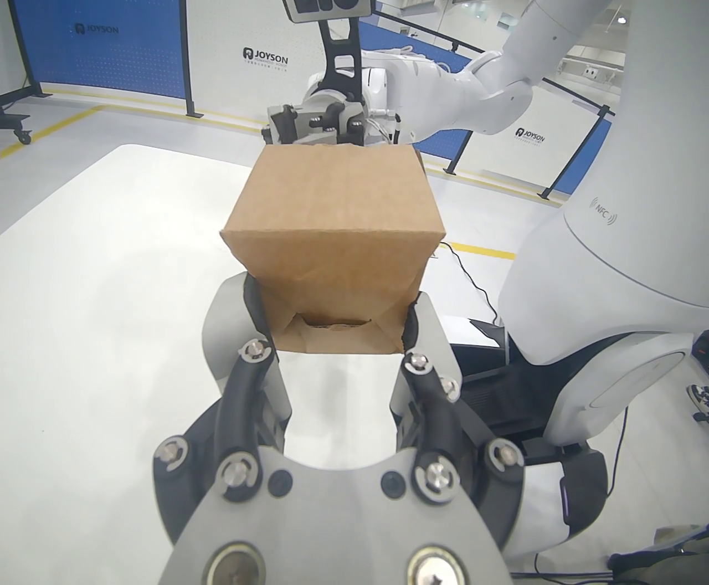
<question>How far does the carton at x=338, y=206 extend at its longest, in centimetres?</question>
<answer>10.7 cm.</answer>
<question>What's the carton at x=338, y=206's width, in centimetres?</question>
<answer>7.2 cm.</answer>
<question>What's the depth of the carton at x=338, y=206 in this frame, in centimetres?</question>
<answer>9.3 cm.</answer>
